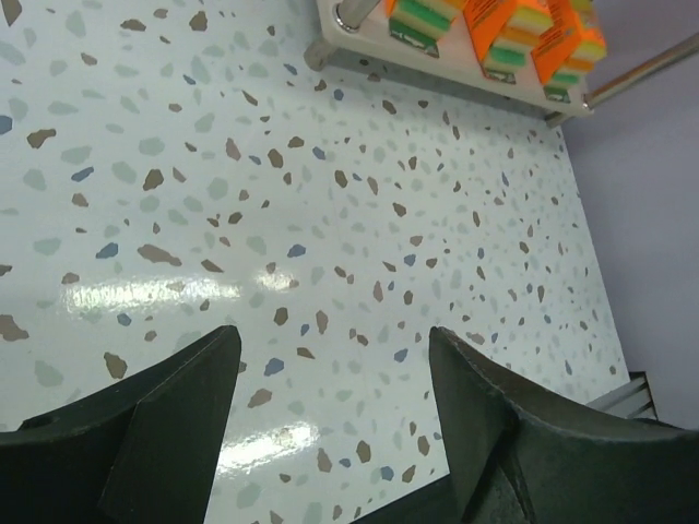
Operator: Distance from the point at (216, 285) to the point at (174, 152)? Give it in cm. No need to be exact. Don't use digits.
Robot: eleven centimetres
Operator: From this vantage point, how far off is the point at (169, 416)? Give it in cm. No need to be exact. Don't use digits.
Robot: nine centimetres
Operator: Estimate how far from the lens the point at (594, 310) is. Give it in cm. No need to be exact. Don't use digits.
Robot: sixty-six centimetres
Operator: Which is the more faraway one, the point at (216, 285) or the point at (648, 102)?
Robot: the point at (648, 102)
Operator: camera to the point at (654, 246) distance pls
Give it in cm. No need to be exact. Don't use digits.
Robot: sixty-six centimetres
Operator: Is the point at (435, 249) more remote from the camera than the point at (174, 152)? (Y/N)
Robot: Y
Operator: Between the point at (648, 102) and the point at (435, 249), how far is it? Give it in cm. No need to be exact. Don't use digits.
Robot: forty-seven centimetres
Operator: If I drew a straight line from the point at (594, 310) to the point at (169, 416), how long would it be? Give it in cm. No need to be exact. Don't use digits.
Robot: seventy centimetres
